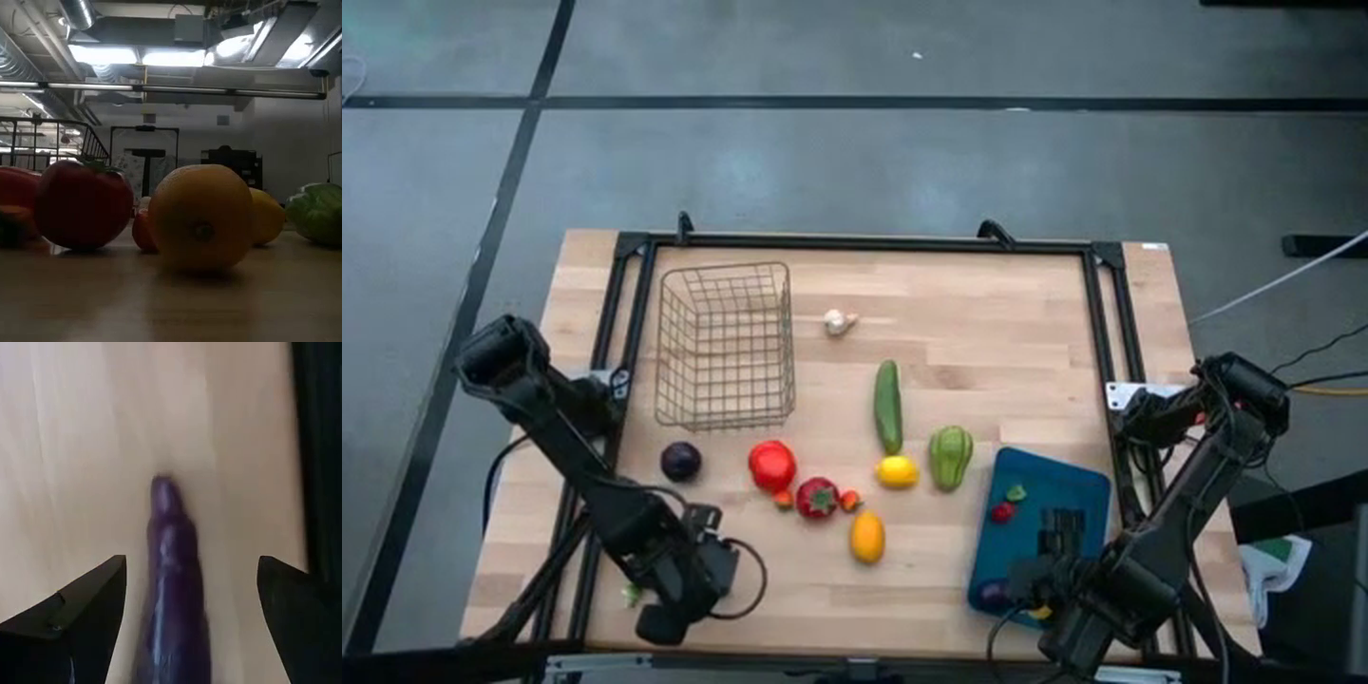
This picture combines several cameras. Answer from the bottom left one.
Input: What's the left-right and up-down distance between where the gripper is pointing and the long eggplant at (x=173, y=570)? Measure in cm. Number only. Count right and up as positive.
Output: -0.1, -2.5
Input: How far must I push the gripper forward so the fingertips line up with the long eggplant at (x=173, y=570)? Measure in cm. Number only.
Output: 4.3
